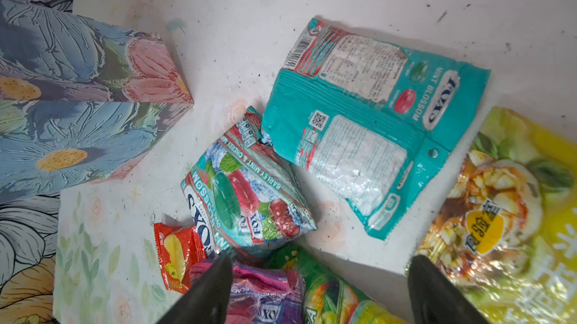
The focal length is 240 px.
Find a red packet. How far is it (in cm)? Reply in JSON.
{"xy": [180, 244], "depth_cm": 28.4}
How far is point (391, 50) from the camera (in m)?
0.187
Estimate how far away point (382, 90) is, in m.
0.176
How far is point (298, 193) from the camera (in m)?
0.220
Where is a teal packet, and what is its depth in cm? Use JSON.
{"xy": [372, 109], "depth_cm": 17.3}
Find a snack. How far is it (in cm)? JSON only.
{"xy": [549, 237], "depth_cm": 12.5}
